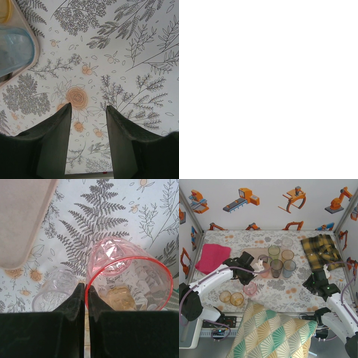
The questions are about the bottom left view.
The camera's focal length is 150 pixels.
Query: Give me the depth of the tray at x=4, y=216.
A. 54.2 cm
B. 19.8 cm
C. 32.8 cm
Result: B.
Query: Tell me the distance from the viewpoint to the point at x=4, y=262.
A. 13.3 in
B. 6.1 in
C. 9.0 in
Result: C.
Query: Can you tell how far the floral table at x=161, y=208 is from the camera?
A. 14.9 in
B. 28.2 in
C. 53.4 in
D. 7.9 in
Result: D.
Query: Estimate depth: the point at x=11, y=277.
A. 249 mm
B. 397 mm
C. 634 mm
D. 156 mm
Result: A.
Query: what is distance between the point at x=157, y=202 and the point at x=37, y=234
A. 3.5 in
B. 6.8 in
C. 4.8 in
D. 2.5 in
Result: B.
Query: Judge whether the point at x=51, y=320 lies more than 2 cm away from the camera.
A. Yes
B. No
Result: A.
